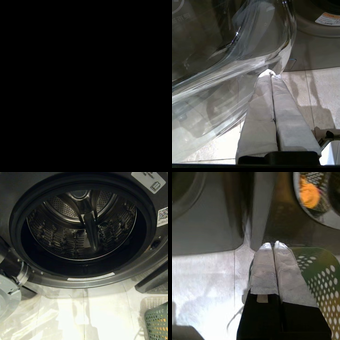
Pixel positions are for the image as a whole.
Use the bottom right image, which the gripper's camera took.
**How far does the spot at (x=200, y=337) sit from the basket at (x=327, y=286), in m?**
About 0.526 meters.

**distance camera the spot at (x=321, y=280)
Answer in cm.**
About 60.1 centimeters.

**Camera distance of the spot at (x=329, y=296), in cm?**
About 55.1 centimeters.

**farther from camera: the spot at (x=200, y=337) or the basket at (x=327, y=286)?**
The spot at (x=200, y=337).

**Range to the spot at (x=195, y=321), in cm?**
About 72.1 centimeters.

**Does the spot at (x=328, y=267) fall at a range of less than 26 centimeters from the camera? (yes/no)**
No.

